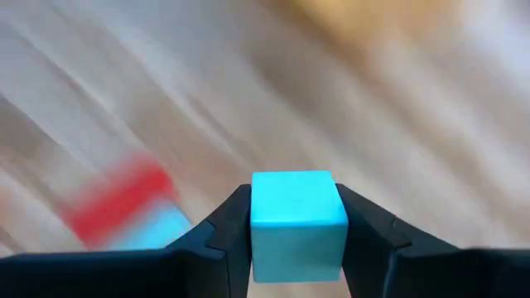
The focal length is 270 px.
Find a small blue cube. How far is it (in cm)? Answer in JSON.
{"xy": [299, 218], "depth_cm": 8.2}
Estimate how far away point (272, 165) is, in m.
0.200
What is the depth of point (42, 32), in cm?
19.9
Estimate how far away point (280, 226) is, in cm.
8.0
